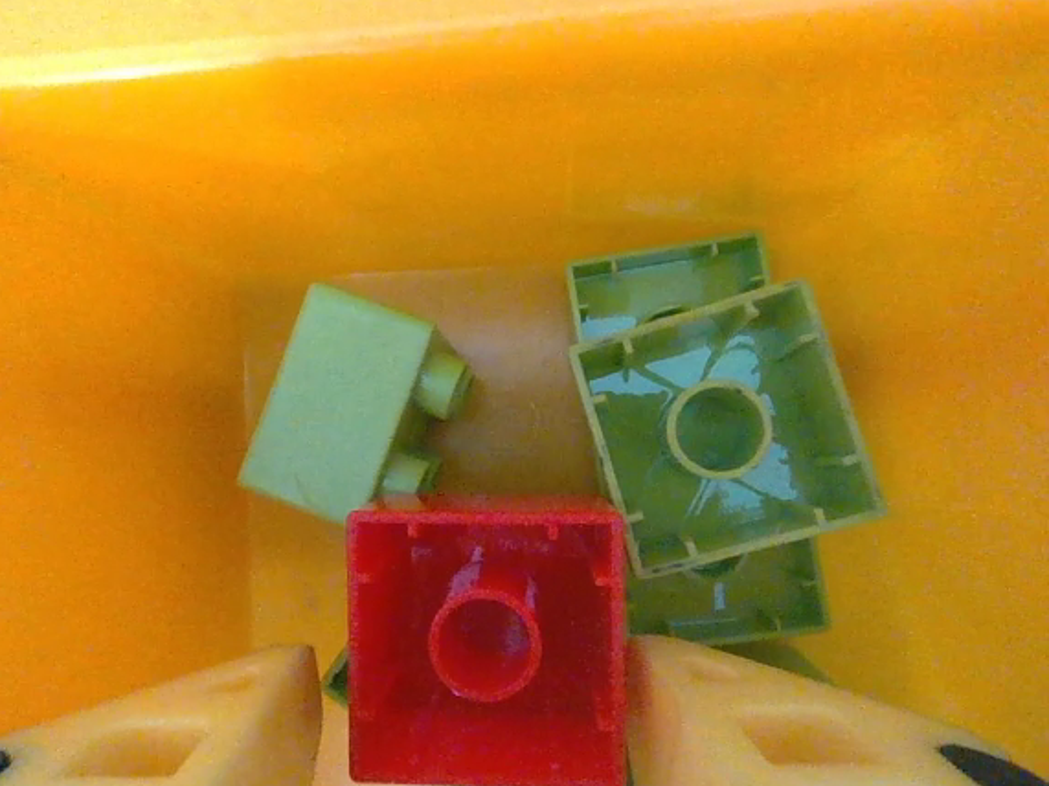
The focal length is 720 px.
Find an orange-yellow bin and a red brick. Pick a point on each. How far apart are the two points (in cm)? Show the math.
Orange-yellow bin: pixel (59, 329), depth ≈ 8.8 cm
Red brick: pixel (489, 643), depth ≈ 9.2 cm
Difference across the image ≈ 6.7 cm
Depth difference = 9.2 − 8.8 = 0.4 cm
Total distance = √(difference across the image² + depth difference²) = √(6.7² + 0.4²) = 6.7 cm
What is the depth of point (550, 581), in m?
0.094
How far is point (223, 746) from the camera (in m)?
0.065
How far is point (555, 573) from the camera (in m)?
0.094
